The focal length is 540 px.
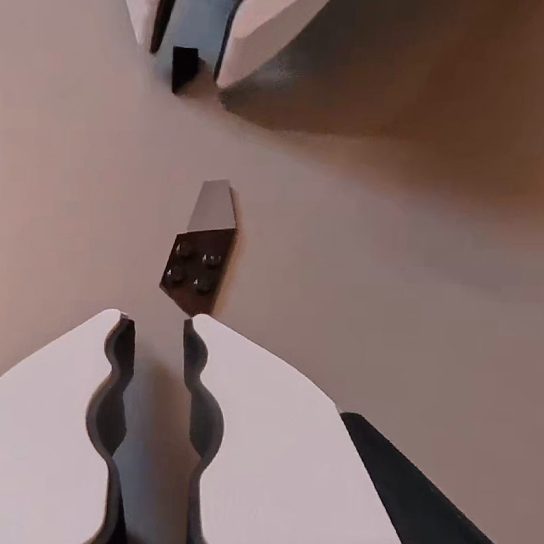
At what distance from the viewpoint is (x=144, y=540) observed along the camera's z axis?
131 mm

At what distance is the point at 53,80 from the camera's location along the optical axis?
16.8 cm

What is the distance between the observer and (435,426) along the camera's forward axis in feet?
0.554

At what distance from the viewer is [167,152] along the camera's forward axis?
0.172 metres

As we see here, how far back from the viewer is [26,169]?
0.512ft
